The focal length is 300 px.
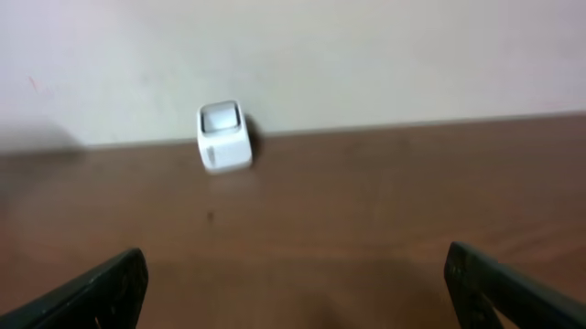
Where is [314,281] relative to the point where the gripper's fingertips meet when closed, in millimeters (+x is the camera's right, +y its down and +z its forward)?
(25, 89, 215)

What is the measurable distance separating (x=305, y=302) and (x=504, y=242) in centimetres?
22.6

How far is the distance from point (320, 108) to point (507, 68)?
1.111 feet

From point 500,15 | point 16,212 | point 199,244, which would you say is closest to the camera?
point 199,244

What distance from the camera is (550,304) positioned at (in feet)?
0.193

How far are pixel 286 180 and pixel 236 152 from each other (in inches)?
4.03

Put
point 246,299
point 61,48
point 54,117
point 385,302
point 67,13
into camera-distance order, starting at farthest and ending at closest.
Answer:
point 54,117 → point 61,48 → point 67,13 → point 246,299 → point 385,302

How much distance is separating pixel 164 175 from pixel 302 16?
1.249 ft

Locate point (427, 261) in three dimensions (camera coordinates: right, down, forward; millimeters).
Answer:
(145, 104, 312)

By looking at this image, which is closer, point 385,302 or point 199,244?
point 385,302

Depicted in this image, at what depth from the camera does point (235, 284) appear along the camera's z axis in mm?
321

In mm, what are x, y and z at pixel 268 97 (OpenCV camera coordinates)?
(-44, -133, 600)

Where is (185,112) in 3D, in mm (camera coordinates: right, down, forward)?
(-228, -110, 644)

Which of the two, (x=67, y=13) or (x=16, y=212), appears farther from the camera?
(x=67, y=13)

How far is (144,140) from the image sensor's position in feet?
2.289

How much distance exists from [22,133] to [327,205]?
2.622 feet

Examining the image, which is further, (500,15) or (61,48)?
(61,48)

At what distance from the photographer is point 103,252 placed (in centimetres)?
39.4

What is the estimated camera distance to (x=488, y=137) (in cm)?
51.3

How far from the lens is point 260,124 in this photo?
2.086ft

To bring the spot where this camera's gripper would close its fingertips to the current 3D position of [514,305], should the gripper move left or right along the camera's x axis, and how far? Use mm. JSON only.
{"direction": "right", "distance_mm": 51}

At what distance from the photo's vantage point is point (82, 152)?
707 millimetres

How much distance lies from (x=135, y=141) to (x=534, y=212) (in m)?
0.754

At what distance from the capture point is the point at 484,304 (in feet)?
0.263

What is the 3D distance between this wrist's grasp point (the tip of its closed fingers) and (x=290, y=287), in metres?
0.233

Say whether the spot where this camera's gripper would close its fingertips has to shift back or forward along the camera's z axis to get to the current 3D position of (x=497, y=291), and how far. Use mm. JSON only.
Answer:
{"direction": "back", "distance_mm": 23}

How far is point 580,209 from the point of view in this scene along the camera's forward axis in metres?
0.345
